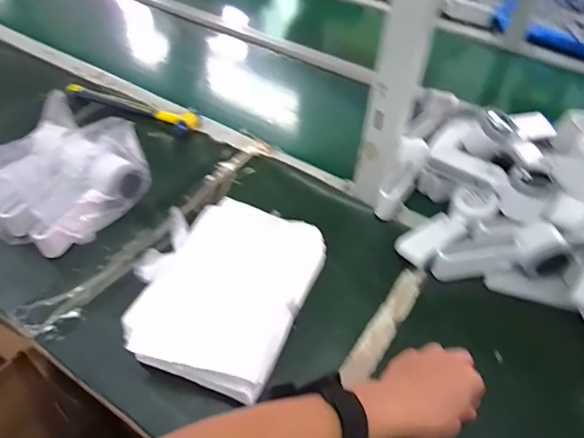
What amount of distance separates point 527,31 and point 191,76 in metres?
1.497

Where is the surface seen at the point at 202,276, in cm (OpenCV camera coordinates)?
(-10.0, 6.5, 50.0)

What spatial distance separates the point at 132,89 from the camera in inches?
34.68

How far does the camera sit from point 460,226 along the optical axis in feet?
1.959

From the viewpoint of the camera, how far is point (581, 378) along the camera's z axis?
0.518 meters

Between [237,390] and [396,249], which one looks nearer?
[237,390]

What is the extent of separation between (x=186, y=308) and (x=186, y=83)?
1.861 meters

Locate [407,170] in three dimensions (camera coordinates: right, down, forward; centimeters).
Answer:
(16.7, -6.8, 65.9)

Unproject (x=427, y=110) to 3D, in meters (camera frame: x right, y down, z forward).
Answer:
(0.226, -0.179, 0.771)

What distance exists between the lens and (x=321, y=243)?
563 millimetres

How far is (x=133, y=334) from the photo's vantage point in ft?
1.464

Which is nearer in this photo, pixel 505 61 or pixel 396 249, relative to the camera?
pixel 396 249

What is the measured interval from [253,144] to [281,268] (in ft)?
0.999

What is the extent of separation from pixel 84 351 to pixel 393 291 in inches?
17.84

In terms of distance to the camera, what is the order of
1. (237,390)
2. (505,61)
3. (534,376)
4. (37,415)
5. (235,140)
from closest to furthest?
(237,390)
(534,376)
(37,415)
(235,140)
(505,61)

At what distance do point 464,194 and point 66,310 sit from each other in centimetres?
52.4

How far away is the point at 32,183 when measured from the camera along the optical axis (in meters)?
0.592

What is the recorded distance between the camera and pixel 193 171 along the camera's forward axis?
692 mm

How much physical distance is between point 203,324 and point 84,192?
241mm

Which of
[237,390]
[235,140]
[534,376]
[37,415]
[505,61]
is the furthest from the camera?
[505,61]

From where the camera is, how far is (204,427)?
31.4 cm

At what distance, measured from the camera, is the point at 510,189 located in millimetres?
598

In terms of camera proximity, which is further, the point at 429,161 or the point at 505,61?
the point at 505,61
